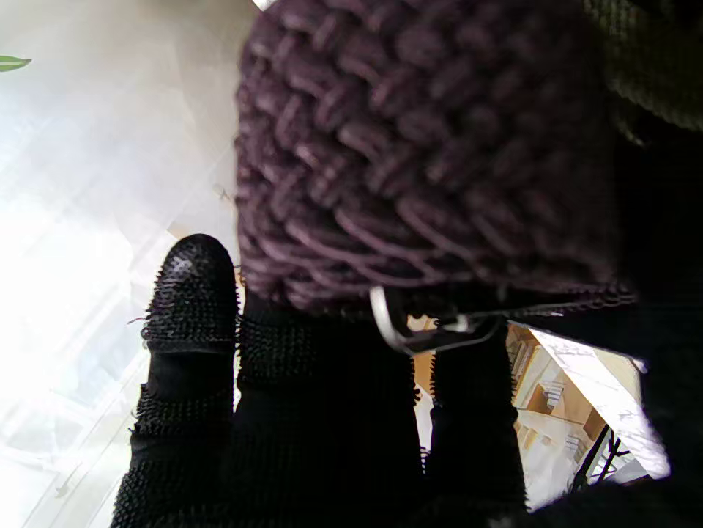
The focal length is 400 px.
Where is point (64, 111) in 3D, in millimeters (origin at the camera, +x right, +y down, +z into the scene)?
(-228, -121, 322)

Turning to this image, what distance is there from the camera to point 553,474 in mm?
1164

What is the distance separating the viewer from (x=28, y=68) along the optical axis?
30.9 cm

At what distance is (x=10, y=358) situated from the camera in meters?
0.309

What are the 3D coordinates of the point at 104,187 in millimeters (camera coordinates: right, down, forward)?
(-207, -64, 340)

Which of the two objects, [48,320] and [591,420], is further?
[591,420]

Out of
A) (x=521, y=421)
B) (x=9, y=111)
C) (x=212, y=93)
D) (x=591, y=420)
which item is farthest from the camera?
(x=591, y=420)

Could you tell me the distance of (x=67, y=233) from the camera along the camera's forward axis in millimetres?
325

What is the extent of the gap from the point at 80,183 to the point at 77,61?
9.9 cm

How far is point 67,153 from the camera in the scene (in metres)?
0.323

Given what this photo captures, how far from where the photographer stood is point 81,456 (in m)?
0.343

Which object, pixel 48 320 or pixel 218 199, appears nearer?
pixel 48 320

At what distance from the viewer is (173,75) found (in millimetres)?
374

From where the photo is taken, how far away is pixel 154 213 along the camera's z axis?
36.6cm

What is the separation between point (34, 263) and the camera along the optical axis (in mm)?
313

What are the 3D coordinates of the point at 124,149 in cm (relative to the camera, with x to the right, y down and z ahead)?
(-19.5, -9.9, 34.9)

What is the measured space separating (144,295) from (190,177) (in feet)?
0.388

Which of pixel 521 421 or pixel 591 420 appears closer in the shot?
pixel 521 421

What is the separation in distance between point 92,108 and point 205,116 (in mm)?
94

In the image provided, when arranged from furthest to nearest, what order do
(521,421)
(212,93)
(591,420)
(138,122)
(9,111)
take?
(591,420)
(521,421)
(212,93)
(138,122)
(9,111)

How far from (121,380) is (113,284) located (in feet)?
0.288

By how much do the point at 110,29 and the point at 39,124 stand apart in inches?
4.07

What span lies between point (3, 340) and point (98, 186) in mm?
137
